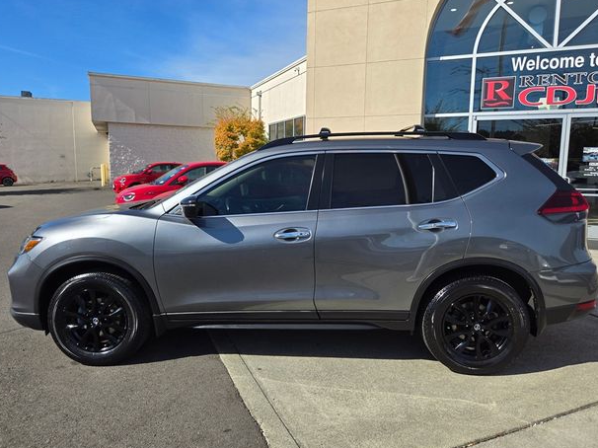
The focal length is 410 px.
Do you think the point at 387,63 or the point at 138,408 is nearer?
the point at 138,408

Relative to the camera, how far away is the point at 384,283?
323cm

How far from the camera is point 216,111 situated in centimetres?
2973

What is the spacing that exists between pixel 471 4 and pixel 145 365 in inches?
403

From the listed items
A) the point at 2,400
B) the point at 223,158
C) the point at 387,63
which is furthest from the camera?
the point at 223,158

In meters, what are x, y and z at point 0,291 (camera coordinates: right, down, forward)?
(-3.90, 0.88, 5.44)

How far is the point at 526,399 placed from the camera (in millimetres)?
2921

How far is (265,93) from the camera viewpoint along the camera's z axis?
2552 centimetres

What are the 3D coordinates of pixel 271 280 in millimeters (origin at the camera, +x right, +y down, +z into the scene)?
(-214, 447, 3268)

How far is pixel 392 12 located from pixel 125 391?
996cm

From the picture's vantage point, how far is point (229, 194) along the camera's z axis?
3.41 meters

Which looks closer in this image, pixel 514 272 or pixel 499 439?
pixel 499 439

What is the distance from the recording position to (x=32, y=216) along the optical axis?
13.1 metres

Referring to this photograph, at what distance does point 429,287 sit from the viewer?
3.29 meters

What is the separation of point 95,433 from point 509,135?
965cm

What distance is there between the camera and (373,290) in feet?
10.7

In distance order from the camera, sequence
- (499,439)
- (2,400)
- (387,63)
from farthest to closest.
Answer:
(387,63) → (2,400) → (499,439)

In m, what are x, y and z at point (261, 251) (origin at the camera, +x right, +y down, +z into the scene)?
(-0.29, 0.21, 3.22)

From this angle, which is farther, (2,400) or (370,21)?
(370,21)

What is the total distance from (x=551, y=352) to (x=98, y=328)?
12.8 ft

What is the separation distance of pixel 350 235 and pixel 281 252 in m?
0.55

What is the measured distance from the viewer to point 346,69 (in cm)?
1046

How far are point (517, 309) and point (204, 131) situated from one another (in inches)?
1171
